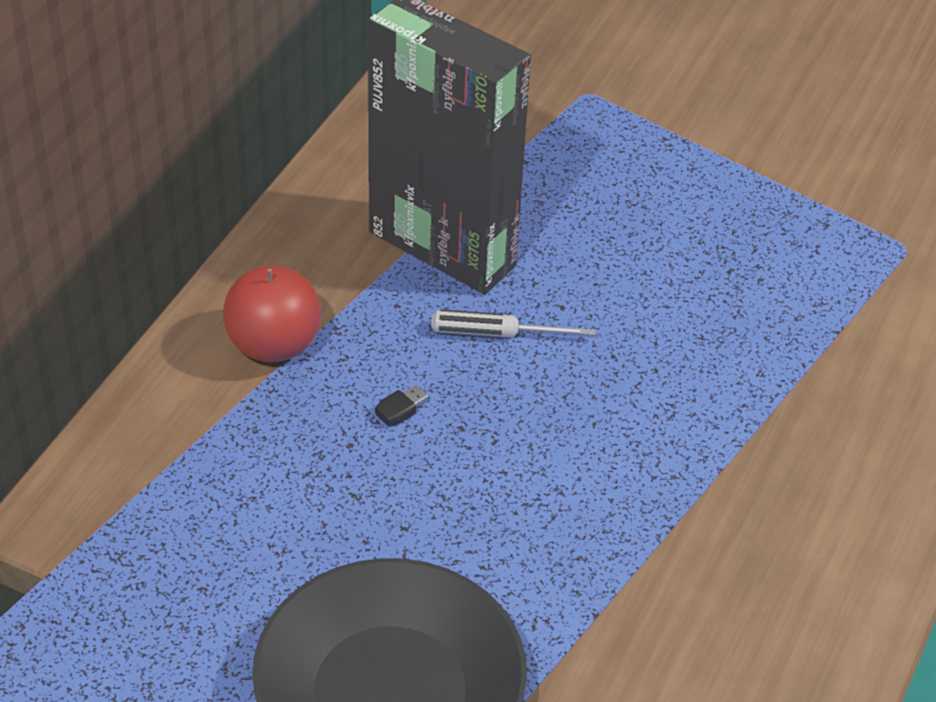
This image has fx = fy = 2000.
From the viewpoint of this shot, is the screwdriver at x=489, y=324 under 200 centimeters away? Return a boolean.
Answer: True
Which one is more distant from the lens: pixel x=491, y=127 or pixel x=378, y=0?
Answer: Pixel x=378, y=0.
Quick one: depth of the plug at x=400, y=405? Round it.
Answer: Looks like 122 centimeters.
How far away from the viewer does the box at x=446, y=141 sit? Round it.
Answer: 123 centimeters or so.
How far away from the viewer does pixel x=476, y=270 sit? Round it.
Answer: Around 129 centimeters.
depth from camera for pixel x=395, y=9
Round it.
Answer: Maybe 122 centimeters.
